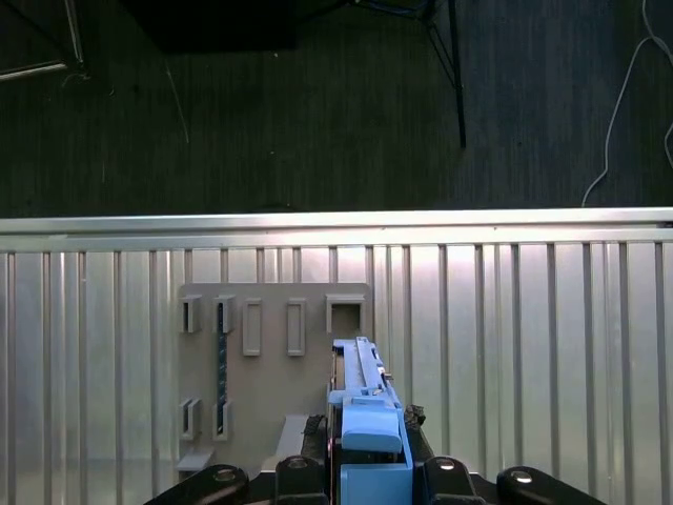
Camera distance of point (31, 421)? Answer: Point (31, 421) sits about 449 mm away.
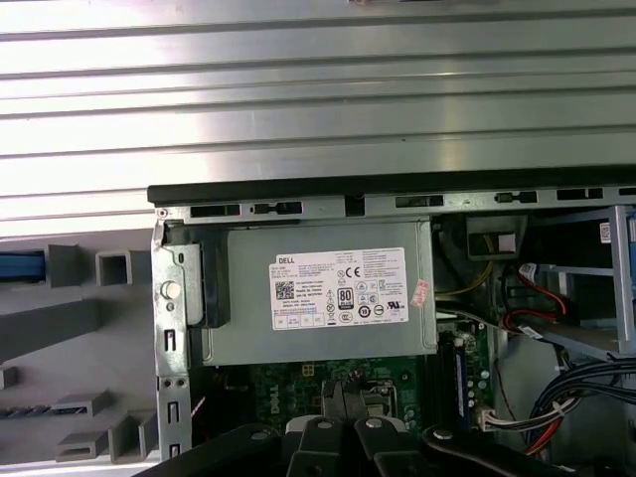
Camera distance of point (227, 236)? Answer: Point (227, 236) sits about 220 mm away.
